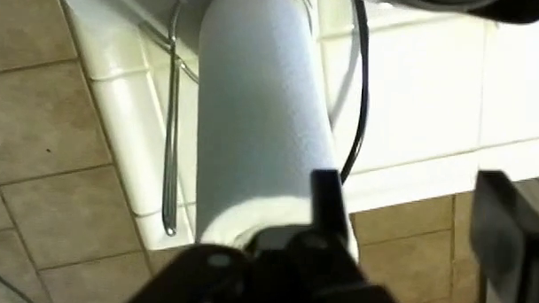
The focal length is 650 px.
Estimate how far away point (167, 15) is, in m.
0.54
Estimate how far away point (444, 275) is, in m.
2.11
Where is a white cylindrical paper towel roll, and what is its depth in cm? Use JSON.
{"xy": [262, 113], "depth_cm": 36.7}
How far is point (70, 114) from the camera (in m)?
1.58
